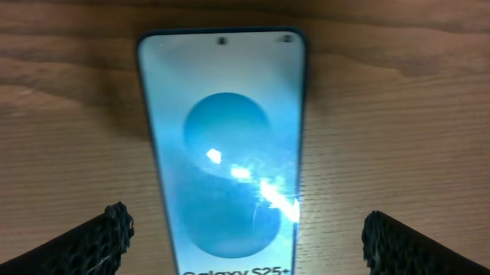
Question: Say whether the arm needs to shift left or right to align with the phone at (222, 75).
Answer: left

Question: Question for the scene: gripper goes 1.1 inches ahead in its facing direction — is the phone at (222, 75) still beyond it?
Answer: Yep

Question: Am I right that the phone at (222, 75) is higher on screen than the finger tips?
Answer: Yep

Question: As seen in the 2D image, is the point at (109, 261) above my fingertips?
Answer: Nope

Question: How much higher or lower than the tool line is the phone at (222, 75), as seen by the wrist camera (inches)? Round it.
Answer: up 2

